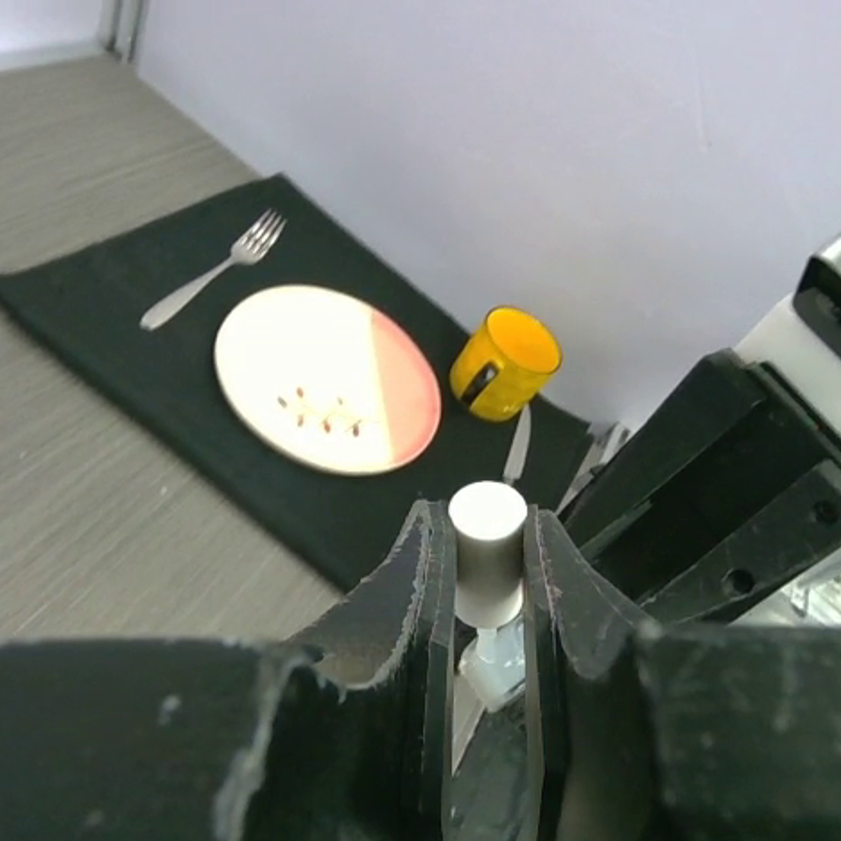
The orange mug at (510, 357): how wide (centimetres)?
around 8.0 cm

The plate at (318, 372): how wide (centimetres)?
around 20.8 cm

Please estimate the real-world length of the orange mug at (510, 357), taking its longest visible dimension. Use centimetres.
around 11.5 cm

